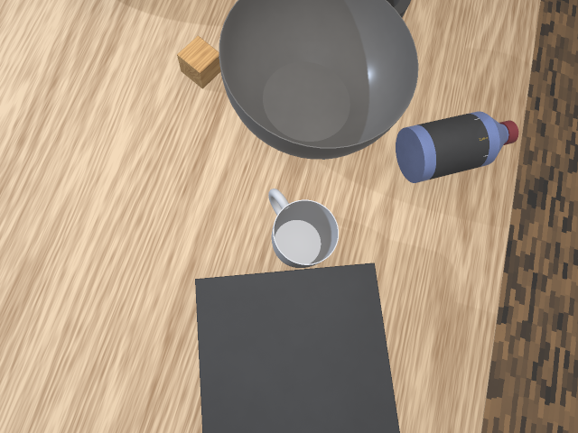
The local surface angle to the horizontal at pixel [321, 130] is 0 deg.
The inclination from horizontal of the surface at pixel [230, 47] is 73 deg.
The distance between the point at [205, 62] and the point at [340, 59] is 0.178 meters.
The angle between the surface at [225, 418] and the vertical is 90 deg.
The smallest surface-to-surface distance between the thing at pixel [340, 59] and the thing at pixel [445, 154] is 0.024 meters.
